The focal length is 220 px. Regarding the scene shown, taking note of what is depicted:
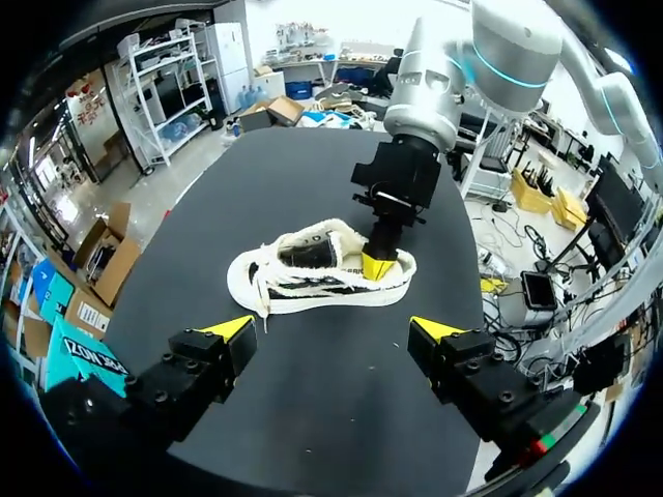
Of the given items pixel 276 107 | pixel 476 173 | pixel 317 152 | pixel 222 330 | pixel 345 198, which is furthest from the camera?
pixel 476 173

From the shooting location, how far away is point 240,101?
10.084 feet

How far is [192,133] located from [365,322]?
3.492 meters

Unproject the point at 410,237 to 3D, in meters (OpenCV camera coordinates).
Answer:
(0.135, -0.010, 0.368)

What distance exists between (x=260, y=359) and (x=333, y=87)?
149.3 cm

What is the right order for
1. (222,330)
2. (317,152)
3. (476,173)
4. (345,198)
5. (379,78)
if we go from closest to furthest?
1. (222,330)
2. (345,198)
3. (317,152)
4. (476,173)
5. (379,78)

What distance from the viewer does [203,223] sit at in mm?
408

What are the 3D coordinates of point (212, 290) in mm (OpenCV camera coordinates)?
(-197, 77, 312)

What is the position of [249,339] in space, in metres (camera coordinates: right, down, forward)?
(-0.042, 0.048, 0.096)

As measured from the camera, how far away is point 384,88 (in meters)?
2.965

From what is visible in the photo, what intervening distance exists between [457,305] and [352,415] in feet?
0.710

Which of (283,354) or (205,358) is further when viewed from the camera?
(283,354)

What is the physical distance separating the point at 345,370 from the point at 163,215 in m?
2.240

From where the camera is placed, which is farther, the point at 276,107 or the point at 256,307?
the point at 276,107

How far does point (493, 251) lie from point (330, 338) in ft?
4.987

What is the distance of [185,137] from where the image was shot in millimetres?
2347

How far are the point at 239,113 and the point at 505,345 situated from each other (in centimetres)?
438.0

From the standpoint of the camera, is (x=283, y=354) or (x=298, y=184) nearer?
(x=283, y=354)

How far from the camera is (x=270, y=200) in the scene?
43.8cm

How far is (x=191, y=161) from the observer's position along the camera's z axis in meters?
2.206

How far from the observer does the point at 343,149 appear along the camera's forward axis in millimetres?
562

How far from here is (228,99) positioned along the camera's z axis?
115.04 inches

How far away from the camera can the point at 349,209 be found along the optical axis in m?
0.412
